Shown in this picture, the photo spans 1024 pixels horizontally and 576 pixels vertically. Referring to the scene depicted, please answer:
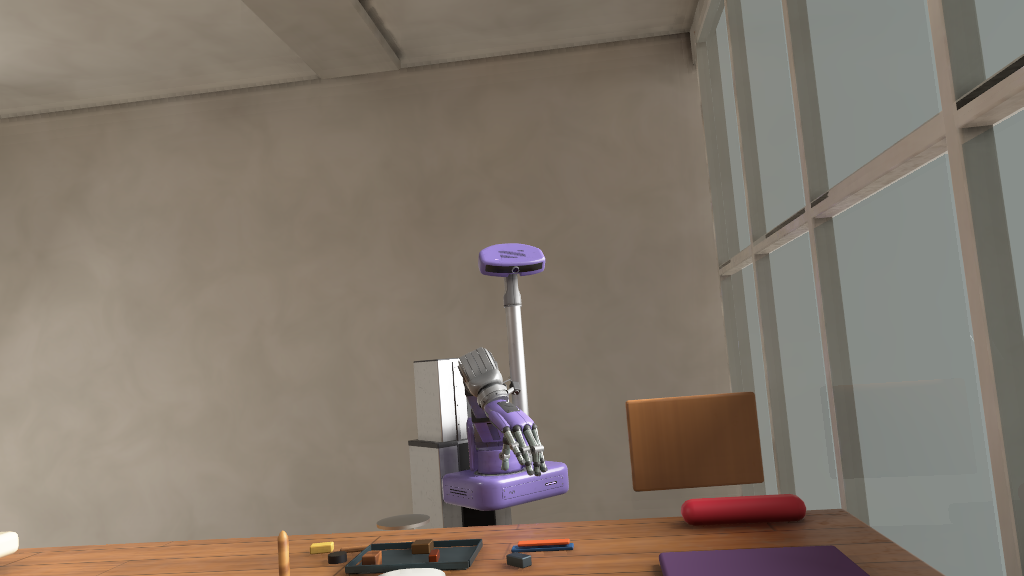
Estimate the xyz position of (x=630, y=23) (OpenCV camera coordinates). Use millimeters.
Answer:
(668, -1490, 3989)

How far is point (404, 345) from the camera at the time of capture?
4200mm

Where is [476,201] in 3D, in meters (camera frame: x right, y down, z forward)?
(-0.212, -0.516, 4.223)

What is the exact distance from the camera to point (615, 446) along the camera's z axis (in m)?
4.001

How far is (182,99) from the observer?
4.516 meters

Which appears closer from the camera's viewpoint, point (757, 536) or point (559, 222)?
point (757, 536)

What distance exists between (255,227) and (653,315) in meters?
2.476

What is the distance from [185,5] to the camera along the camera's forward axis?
11.281ft

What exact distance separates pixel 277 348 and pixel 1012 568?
3.850 meters

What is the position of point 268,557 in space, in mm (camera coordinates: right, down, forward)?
(-548, 607, 1594)

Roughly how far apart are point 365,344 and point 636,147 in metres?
1.979

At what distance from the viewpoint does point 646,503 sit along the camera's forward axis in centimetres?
395.3

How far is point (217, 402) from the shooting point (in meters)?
4.311

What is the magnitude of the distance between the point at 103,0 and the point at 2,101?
1641 millimetres

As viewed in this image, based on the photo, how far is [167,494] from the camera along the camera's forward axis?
14.105 ft

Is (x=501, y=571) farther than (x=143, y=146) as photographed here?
No

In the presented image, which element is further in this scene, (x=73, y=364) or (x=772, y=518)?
(x=73, y=364)

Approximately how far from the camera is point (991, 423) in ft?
3.933

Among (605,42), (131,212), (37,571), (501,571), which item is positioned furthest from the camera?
(131,212)

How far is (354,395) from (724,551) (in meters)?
3.201

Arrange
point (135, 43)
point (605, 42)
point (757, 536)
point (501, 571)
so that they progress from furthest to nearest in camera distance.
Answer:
1. point (605, 42)
2. point (135, 43)
3. point (757, 536)
4. point (501, 571)

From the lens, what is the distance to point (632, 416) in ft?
8.249

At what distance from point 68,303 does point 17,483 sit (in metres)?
1.159
